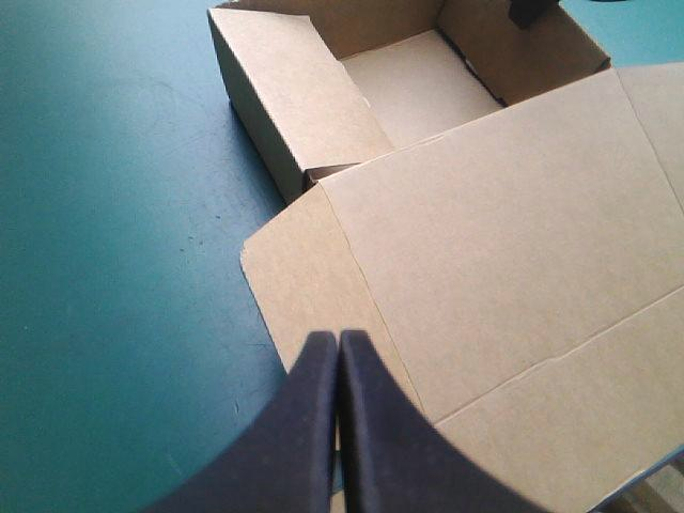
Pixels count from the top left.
Which is the more distant of the tray at (x=405, y=84) and the point at (x=476, y=294)? Use a full sentence.
Between the tray at (x=405, y=84) and the point at (x=476, y=294), the object deeper in the scene is the tray at (x=405, y=84).
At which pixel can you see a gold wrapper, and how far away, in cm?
There isn't a gold wrapper in this view.
